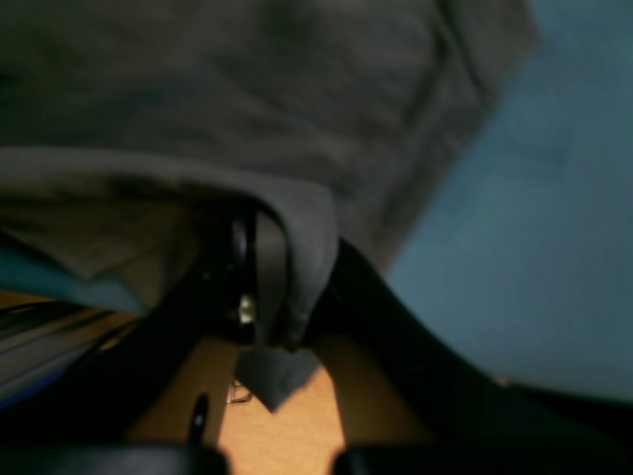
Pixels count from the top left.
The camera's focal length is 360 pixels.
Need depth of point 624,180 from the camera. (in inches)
about 6 inches
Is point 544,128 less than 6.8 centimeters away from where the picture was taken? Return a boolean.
false
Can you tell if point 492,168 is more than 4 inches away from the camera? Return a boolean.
true
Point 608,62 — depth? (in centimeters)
about 15 centimeters
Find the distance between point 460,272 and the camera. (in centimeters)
about 17 centimeters
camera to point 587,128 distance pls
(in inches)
about 6 inches
